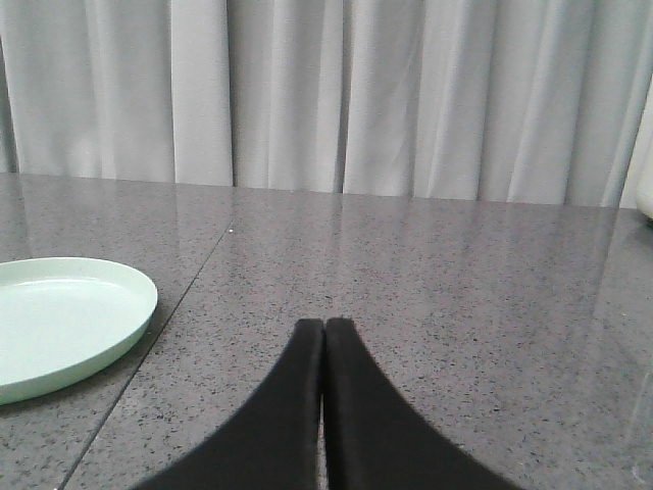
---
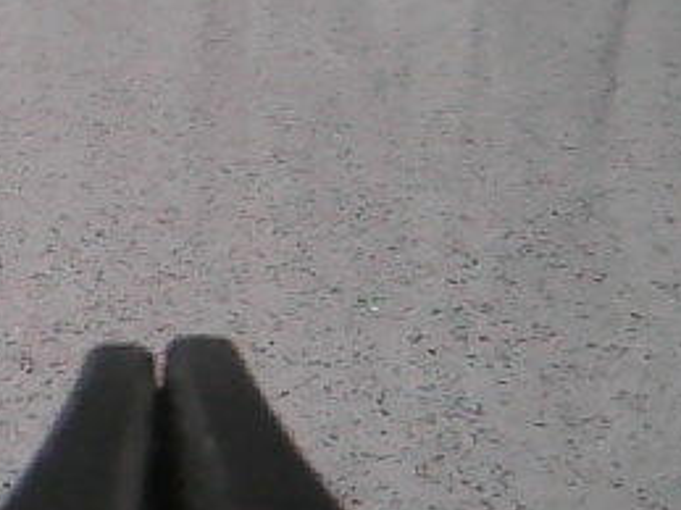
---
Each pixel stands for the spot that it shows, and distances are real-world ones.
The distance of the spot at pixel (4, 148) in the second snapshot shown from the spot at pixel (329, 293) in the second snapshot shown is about 15.6 centimetres.
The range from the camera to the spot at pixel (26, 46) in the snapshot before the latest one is 71.7 centimetres.
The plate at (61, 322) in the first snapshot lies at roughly 37.7 centimetres from the camera.
